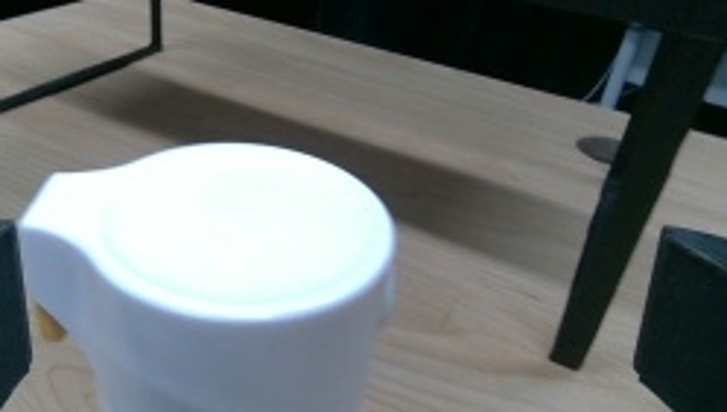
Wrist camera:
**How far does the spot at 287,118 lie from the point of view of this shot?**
I'd say 43.7 cm.

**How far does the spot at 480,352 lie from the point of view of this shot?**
I'd say 27.0 cm.

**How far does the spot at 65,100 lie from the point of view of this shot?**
I'd say 41.6 cm.

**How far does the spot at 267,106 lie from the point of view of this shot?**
I'd say 45.2 cm.

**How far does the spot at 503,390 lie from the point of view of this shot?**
I'd say 25.4 cm.

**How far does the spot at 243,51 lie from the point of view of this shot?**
I'd say 54.9 cm.

